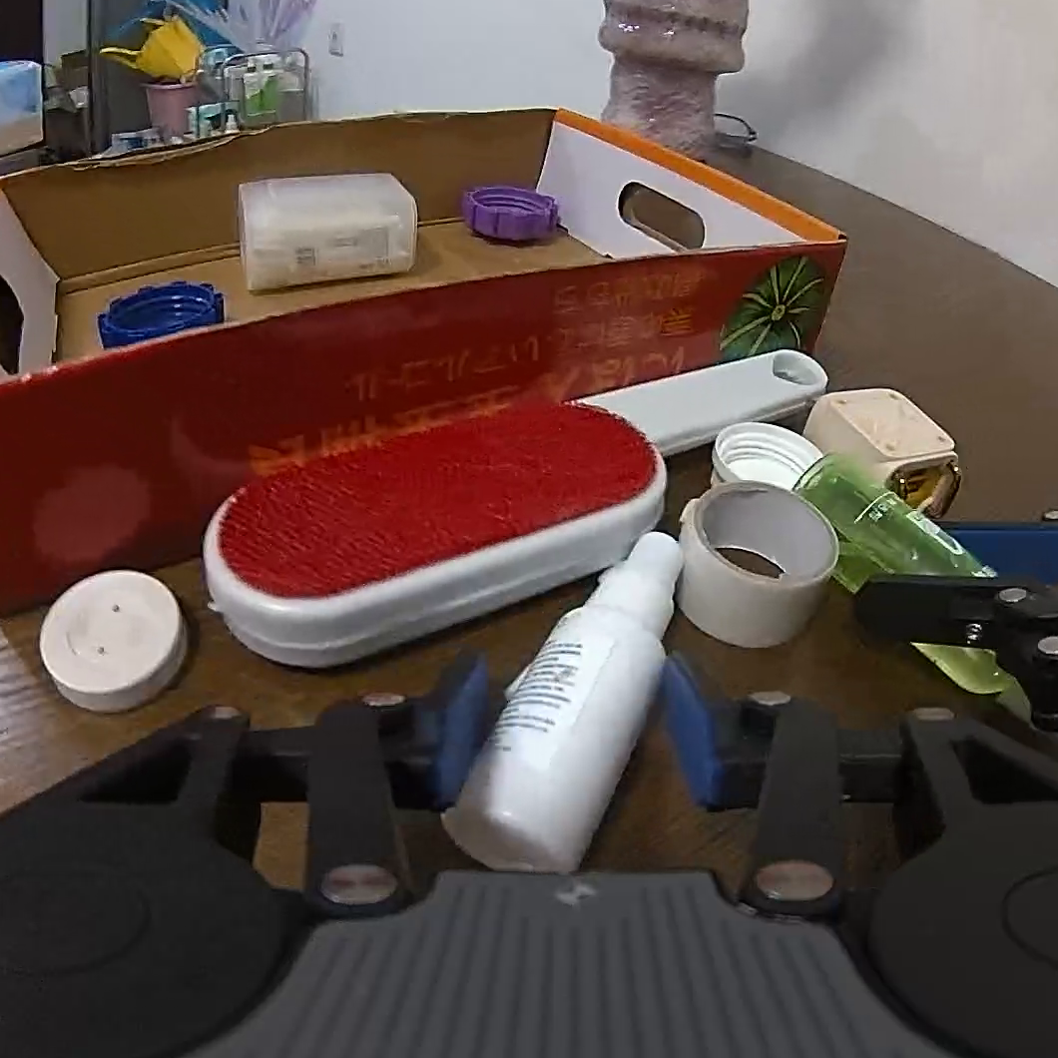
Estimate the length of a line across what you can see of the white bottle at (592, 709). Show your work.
Actual span ~ 2.7 cm
Endpoints: (521, 673), (642, 734)
Apparent span = sqrt((642 - 521)**2 + (734 - 673)**2) = 136 px
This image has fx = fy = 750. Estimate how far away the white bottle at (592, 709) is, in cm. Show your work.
Depth = focal length * actual span / apparent span = 750 * 2.7 / 136 = 14.9 cm
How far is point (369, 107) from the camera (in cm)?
149.2
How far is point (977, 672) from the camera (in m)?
0.174
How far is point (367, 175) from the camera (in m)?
0.343
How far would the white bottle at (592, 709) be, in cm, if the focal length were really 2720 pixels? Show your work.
Depth = focal length * actual span / apparent span = 2720 * 2.7 / 136 = 54.0 cm
